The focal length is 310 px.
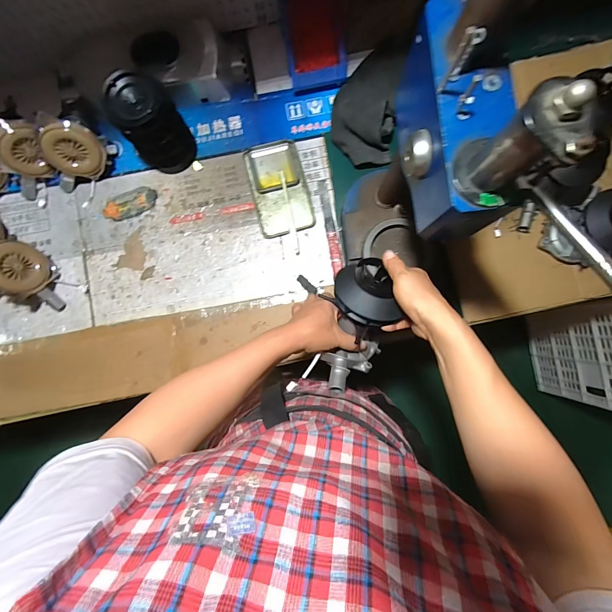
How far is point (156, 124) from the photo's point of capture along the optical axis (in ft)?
1.77

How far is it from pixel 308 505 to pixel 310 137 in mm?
690

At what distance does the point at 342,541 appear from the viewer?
17.2cm

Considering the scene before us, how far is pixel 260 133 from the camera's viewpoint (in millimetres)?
693

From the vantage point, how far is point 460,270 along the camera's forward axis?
650mm

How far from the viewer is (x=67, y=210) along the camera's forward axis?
72.6cm

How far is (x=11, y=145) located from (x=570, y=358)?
1.62 meters

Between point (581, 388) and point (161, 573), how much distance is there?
4.298ft

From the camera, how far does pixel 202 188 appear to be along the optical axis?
691 millimetres

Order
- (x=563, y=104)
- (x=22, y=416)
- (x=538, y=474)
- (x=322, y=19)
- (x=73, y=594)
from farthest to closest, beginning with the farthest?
(x=22, y=416)
(x=322, y=19)
(x=538, y=474)
(x=563, y=104)
(x=73, y=594)

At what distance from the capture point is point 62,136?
2.003ft

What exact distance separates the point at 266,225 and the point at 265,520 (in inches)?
22.86

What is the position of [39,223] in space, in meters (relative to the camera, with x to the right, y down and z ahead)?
(-0.622, -0.193, 0.731)

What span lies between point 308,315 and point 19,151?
27.36 inches

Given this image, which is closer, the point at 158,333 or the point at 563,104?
the point at 563,104

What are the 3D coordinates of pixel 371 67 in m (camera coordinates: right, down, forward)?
(0.139, -0.508, 0.669)

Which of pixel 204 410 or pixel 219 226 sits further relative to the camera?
pixel 219 226

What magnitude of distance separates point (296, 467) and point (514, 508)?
0.706 feet

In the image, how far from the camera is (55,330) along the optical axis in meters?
0.72

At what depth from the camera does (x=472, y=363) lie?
0.33m

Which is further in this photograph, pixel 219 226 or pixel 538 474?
pixel 219 226

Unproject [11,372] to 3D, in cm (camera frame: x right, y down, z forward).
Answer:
(-69.3, 15.7, 73.8)

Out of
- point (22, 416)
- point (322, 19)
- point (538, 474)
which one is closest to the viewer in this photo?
point (538, 474)
